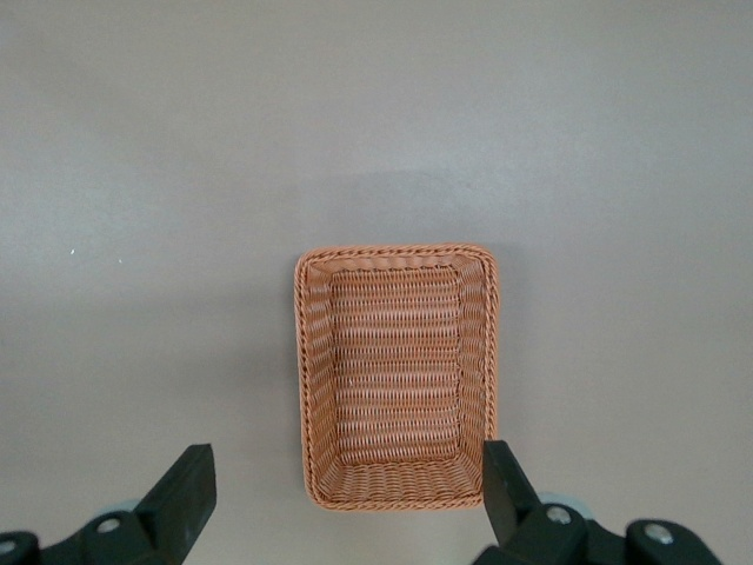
Would the basket located at (395, 320) make it through a 20 cm-wide passage?
Answer:
no
